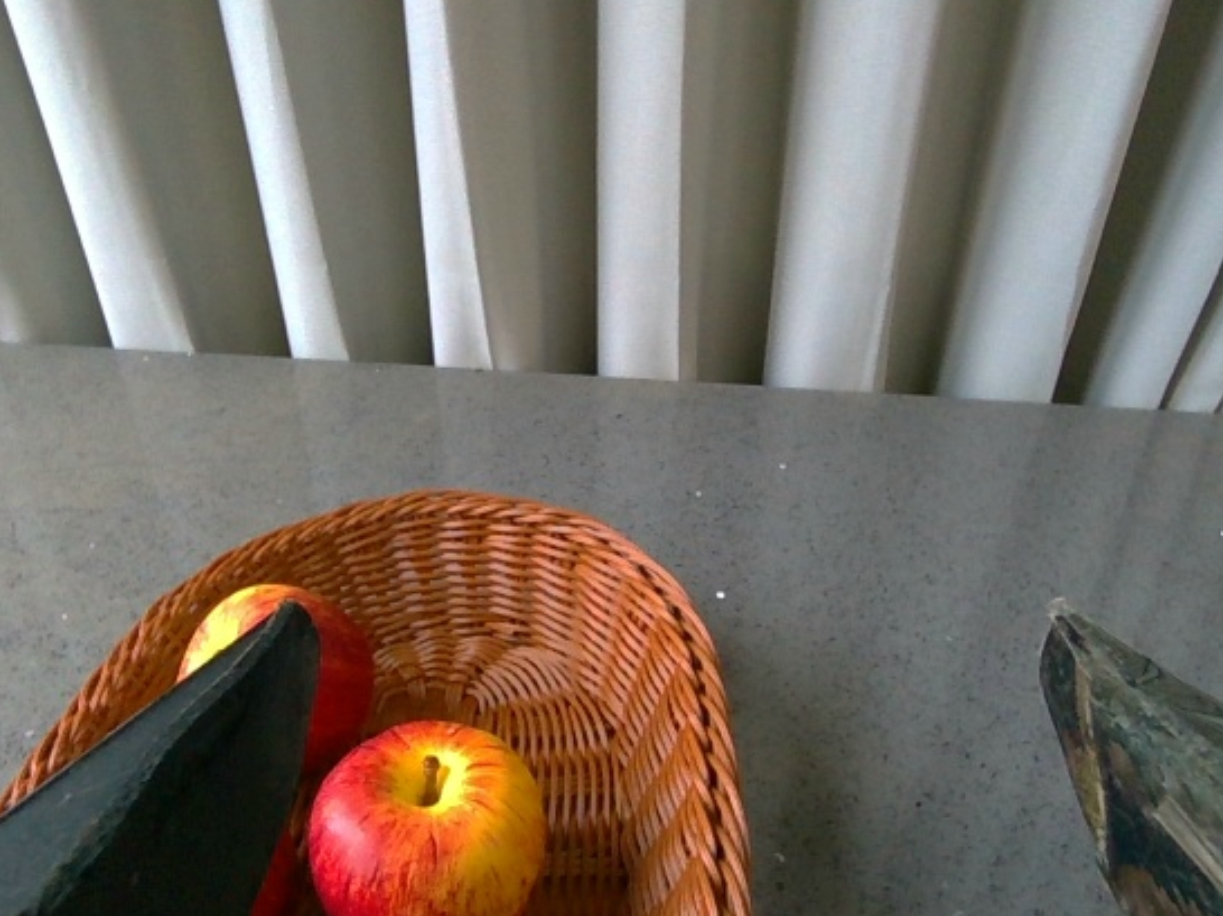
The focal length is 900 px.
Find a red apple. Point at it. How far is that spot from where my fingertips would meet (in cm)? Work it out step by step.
Where the fingertips would meet: pixel (667, 636), depth ≈ 10.2 cm
Red apple: pixel (428, 820), depth ≈ 26.2 cm
Ahead = object depth - fingertip depth = 26.2 - 10.2 = 16.0 cm
Right of the fingertips ≈ -5.6 cm
Down from the fingertips ≈ 8.8 cm
Straight-line distance = √(ahead² + right² + down²) = √(16.0² + (-5.6)² + 8.8²) = 19.1 cm
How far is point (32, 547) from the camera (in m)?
0.517
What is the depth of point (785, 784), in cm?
37.3
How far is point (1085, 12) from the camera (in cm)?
52.0
